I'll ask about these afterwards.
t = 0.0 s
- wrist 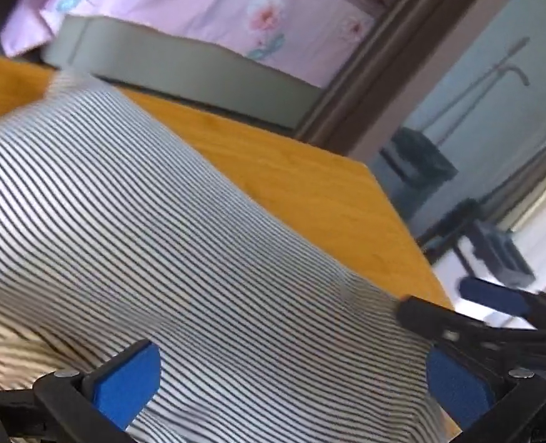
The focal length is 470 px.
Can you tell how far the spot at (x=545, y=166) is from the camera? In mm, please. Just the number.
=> 1350
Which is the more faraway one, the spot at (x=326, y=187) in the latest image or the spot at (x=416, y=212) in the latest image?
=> spot at (x=416, y=212) in the latest image
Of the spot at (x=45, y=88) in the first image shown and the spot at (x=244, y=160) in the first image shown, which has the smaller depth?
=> spot at (x=45, y=88) in the first image shown
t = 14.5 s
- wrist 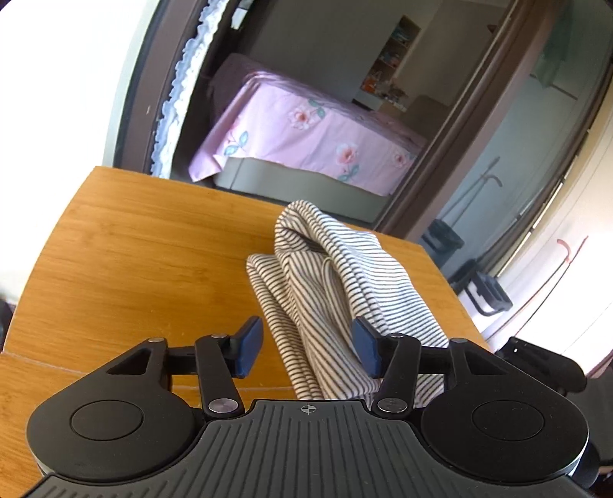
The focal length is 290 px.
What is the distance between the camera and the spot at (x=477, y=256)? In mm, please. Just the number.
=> 1410
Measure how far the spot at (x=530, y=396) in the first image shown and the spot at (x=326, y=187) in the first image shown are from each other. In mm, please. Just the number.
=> 386
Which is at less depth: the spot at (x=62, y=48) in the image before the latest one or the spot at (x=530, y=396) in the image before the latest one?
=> spot at (x=530, y=396) in the image before the latest one
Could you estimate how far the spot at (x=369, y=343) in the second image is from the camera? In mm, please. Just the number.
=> 108
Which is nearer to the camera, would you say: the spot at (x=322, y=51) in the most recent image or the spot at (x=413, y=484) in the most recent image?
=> spot at (x=413, y=484) in the most recent image
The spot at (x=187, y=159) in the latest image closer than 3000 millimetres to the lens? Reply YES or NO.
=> YES
